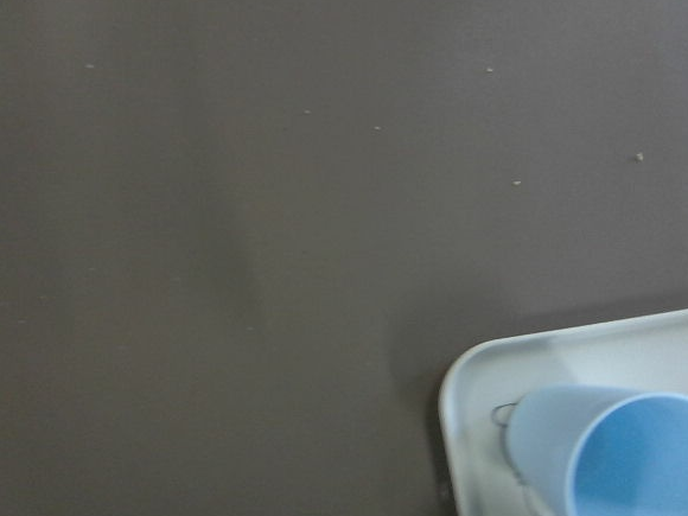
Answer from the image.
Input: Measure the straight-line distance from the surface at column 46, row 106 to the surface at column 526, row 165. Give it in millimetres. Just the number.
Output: 243
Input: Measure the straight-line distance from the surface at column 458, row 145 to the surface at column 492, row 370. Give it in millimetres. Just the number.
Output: 118
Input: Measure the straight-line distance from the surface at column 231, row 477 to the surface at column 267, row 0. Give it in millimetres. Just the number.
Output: 239
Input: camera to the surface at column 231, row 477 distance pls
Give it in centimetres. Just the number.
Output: 26.9
